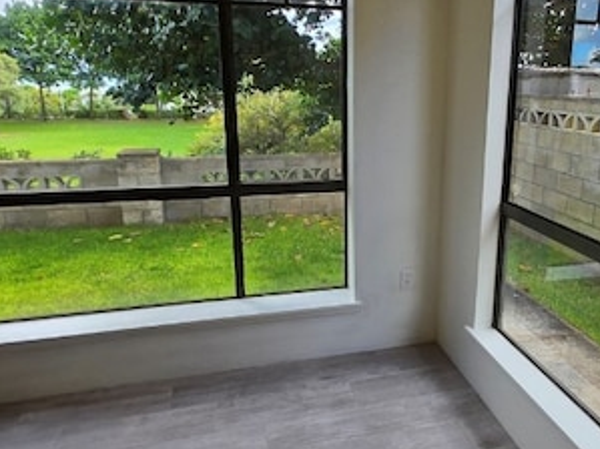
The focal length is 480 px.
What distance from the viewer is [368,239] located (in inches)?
101

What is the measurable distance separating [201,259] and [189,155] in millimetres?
570

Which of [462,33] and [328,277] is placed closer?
[462,33]

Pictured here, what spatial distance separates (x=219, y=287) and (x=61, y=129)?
3.55 feet

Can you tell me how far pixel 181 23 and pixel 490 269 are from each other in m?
1.91

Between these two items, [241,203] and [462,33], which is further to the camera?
[241,203]

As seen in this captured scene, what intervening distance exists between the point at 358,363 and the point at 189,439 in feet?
2.95

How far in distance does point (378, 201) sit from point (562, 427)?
1.34 metres

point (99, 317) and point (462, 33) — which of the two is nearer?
point (462, 33)

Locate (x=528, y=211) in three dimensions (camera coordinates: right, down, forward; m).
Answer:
(1.03, -0.06, 1.99)

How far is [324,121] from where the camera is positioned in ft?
8.41

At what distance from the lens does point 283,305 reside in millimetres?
2650

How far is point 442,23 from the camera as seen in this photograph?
2307 mm

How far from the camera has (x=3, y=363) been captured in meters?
2.55

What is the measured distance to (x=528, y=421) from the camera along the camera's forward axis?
1.84 m

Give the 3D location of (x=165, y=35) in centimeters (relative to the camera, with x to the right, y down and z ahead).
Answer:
(-60, -92, 242)

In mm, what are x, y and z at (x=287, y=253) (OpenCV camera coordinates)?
(-28, 155, 2787)

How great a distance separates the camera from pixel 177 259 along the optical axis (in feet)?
9.07

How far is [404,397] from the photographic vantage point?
2.32 meters

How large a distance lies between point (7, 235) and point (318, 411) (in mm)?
1705

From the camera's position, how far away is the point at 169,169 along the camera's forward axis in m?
2.58
